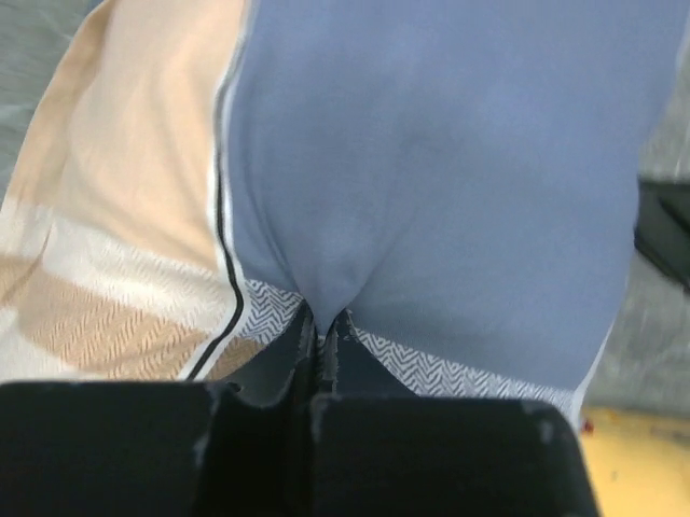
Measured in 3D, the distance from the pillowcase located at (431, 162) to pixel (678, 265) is 152 millimeters.
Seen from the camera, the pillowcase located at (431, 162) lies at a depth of 162 millimeters.
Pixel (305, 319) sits 124 millimeters from the camera.
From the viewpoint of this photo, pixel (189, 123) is 151 millimeters away.
